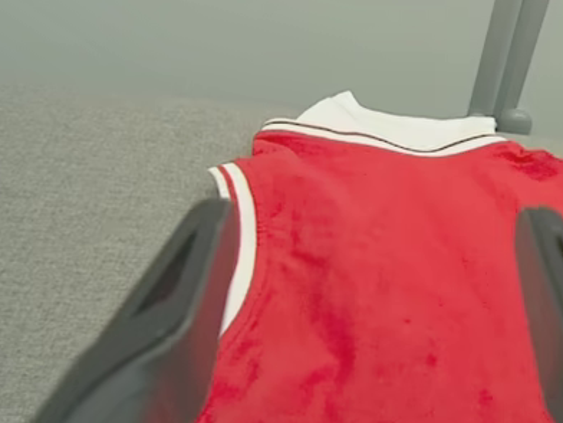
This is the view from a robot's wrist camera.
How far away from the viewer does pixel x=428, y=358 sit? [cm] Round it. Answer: 26
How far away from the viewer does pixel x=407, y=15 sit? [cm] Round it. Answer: 71
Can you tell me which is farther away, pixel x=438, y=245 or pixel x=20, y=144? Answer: pixel x=20, y=144
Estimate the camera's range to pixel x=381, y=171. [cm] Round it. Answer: 37
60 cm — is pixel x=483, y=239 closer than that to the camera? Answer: yes
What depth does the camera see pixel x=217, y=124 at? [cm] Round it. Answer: 42
